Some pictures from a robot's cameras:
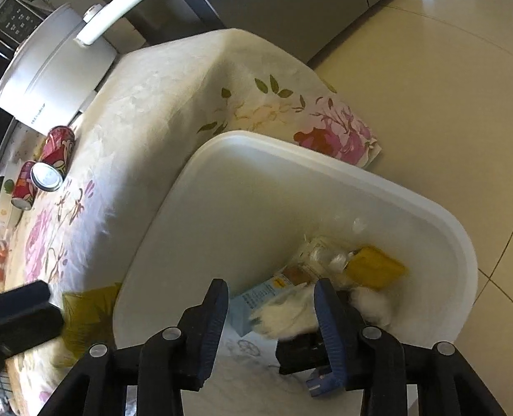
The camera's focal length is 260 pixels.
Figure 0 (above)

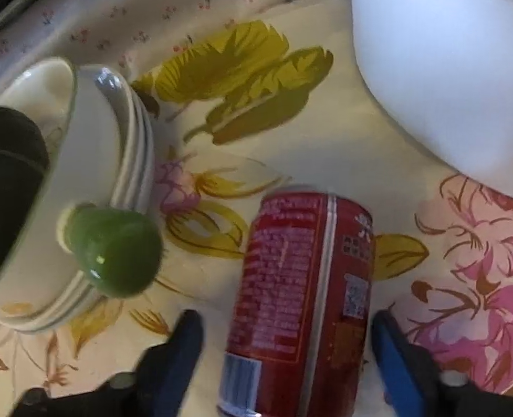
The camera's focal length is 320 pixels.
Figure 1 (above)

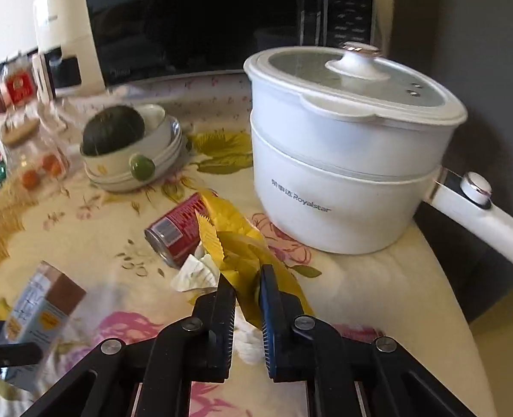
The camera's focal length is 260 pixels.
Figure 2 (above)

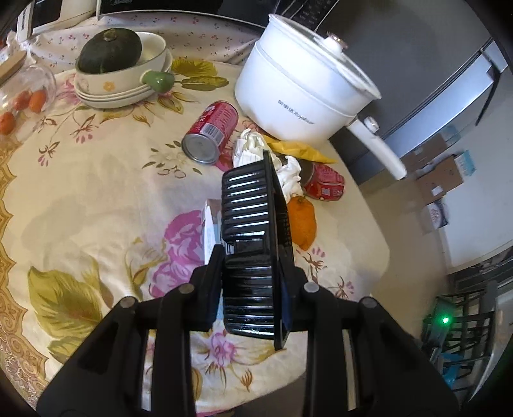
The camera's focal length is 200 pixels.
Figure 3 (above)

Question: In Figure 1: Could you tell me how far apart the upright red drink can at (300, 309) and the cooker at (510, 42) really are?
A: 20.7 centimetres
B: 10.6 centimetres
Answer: B

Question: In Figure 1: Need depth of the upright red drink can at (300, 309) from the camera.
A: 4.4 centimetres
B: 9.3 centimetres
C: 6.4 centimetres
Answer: B

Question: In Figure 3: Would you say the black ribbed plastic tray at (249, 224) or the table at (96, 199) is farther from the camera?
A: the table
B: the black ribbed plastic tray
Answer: A

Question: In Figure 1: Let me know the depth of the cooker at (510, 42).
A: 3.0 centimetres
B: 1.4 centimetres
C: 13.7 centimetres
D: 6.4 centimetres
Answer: D

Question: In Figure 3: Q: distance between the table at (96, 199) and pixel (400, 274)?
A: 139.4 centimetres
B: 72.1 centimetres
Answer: A

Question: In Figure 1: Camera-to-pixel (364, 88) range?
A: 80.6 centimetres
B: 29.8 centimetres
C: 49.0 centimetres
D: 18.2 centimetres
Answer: D

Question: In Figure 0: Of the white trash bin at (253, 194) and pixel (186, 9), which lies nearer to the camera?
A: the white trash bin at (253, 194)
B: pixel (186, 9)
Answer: A

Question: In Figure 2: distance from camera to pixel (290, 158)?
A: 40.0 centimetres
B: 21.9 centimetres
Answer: B

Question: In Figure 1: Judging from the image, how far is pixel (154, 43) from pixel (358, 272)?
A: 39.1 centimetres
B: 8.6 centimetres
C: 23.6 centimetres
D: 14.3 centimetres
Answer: C

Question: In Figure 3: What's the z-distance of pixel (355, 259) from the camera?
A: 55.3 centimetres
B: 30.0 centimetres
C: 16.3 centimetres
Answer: B

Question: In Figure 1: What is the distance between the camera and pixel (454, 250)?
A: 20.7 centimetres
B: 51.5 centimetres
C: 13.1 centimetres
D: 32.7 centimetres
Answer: C

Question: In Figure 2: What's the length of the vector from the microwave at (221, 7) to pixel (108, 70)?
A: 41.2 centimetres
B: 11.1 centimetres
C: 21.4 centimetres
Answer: C

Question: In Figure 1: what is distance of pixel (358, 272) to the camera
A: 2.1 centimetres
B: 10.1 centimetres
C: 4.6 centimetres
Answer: B

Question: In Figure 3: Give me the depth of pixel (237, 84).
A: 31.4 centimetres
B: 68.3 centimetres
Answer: A

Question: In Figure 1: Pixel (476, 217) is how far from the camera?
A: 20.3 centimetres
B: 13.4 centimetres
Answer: B

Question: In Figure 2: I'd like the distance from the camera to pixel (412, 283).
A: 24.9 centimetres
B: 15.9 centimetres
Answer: A

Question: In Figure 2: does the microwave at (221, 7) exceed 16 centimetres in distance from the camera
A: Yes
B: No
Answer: A

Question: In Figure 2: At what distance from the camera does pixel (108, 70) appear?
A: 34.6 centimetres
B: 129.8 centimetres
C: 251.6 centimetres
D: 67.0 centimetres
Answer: A

